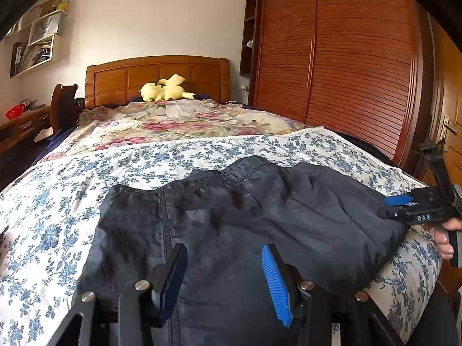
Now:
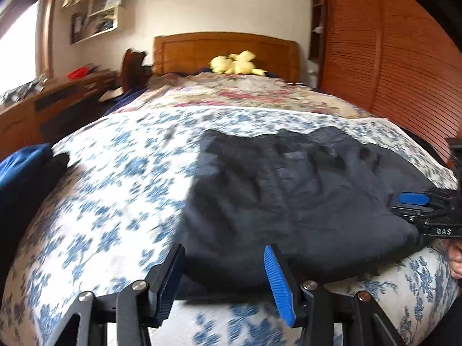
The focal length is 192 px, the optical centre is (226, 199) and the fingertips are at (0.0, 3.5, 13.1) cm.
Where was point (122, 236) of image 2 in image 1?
[43, 326]
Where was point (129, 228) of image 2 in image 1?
[47, 315]
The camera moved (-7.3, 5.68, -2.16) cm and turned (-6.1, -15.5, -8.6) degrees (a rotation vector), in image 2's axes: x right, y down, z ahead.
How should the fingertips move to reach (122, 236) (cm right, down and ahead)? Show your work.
Same point in image 1: (43, 326)
Lens distortion: too large to triangulate
Estimated depth ≈ 18.6 cm
Right of the camera ≈ -11.4 cm
Down from the camera ≈ 4.2 cm
Offset = (right, down, depth) - fingertips = (-11.4, 4.2, 18.6) - (0.0, 3.5, 13.1) = (-11.4, 0.7, 5.5) cm
Between the fingers? no
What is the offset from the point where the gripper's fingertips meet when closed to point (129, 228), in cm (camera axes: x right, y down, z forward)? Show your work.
Same point in image 1: (47, 315)
Lens distortion: too large to triangulate
Estimated depth ≈ 19.9 cm
Right of the camera ≈ -11.1 cm
Down from the camera ≈ 3.3 cm
Offset = (right, down, depth) - fingertips = (-11.1, 3.3, 19.9) - (0.0, 3.5, 13.1) = (-11.1, -0.2, 6.8) cm
Between the fingers? no
